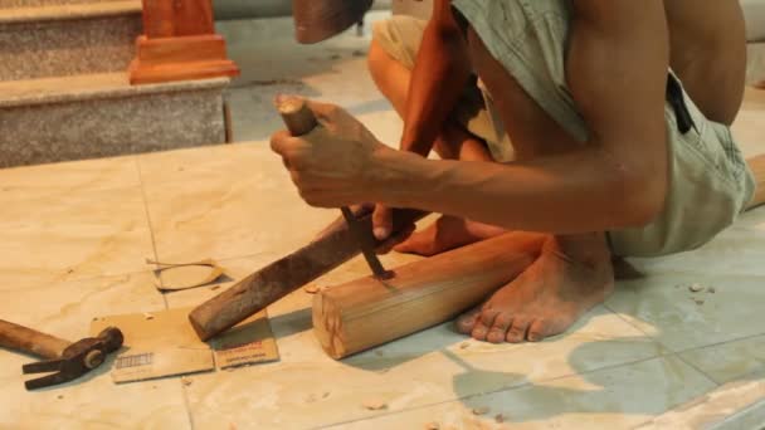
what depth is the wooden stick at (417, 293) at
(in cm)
It's about 129.1 centimeters away.
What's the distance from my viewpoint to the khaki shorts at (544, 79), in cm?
Looks like 119.7 centimeters.
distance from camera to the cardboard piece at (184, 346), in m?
It's roughly 1.284 meters from the lens.
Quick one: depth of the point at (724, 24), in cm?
Around 127.7 centimeters.
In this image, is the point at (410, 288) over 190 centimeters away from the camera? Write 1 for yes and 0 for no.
0
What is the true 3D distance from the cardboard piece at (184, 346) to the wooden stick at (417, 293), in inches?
Estimated: 8.9 inches.
